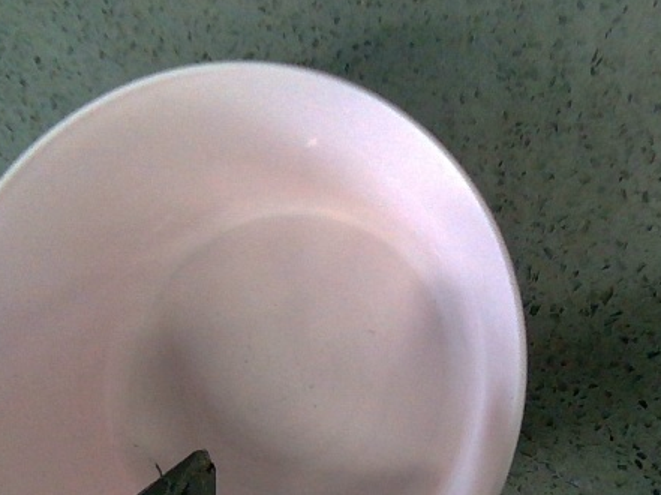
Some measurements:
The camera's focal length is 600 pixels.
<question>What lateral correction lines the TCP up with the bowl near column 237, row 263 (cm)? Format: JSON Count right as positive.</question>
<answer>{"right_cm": -5.1}</answer>
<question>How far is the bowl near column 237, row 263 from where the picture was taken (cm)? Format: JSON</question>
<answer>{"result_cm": 14.7}</answer>
